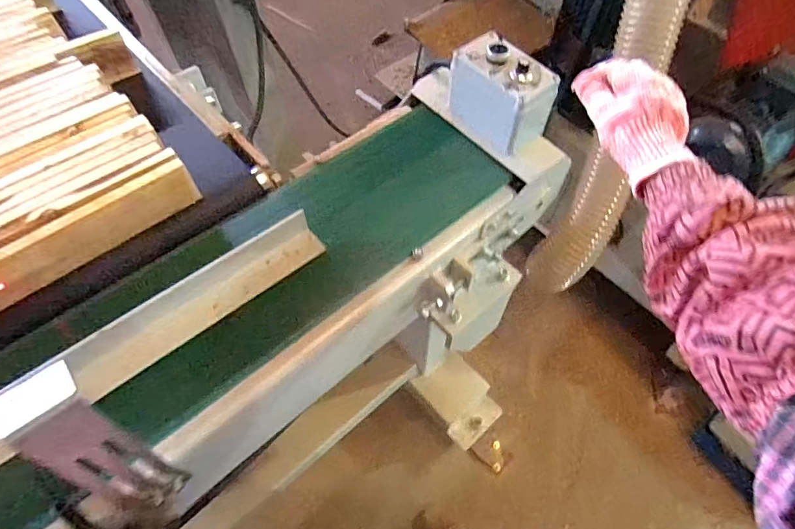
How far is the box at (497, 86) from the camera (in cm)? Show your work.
Edges: (450, 61), (546, 125)
Real size ≈ 15.8 cm
Apparent size = √((546 − 450)² + (125 − 61)²) = 115 px
Focal length ≈ 450 px
Depth = focal length × real size / apparent size = 450 × 15.8 / 115 = 61.8 cm
